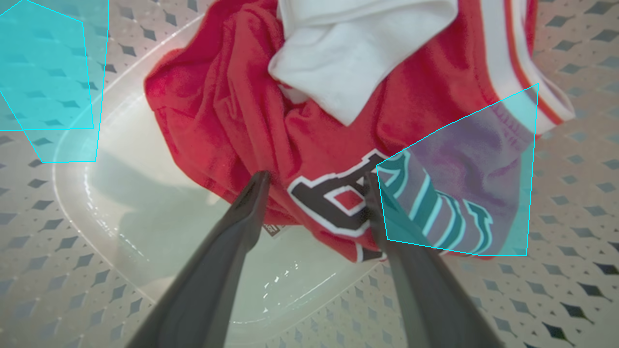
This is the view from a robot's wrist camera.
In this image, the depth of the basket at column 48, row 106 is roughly 90 millimeters.
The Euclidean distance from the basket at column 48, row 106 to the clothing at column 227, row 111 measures 71 millimeters.
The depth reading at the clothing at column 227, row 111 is 111 millimeters.
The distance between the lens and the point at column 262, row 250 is 165 millimeters.
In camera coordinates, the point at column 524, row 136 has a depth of 103 millimeters.
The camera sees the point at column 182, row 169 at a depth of 125 millimeters.
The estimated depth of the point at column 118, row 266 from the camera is 127 millimeters.
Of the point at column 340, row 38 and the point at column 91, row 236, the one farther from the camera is the point at column 91, row 236.
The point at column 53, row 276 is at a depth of 97 millimeters.
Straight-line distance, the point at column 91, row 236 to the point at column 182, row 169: 60 millimeters.
